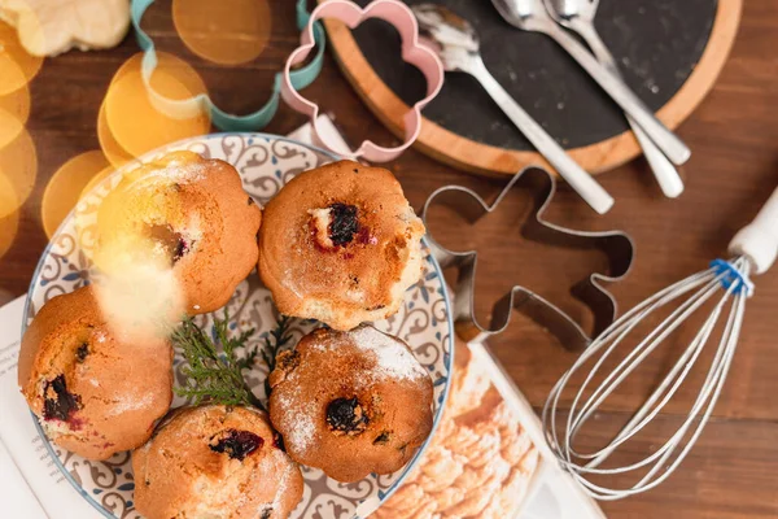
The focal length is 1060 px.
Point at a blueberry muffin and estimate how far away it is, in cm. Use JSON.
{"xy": [92, 378], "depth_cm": 43.1}
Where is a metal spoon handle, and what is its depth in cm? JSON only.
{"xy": [643, 139], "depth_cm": 51.7}
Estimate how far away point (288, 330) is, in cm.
49.0
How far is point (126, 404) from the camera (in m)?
0.436
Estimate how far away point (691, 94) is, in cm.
52.3
